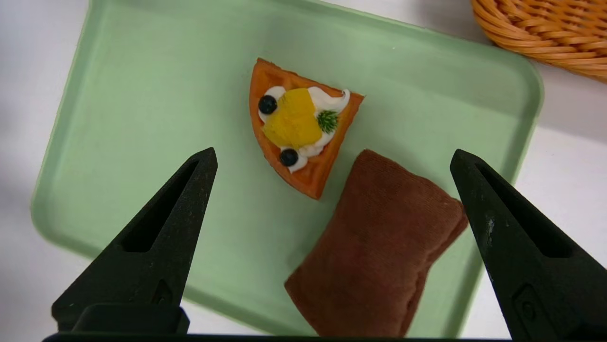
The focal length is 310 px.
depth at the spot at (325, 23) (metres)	0.256
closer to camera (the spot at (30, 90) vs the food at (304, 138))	food at (304, 138)
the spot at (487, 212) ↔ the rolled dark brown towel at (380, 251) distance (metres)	0.101
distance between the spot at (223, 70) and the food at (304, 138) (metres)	0.116
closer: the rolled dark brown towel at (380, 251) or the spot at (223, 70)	rolled dark brown towel at (380, 251)
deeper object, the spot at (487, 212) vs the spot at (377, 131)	spot at (377, 131)
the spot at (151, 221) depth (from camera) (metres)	0.083
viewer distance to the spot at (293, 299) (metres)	0.217
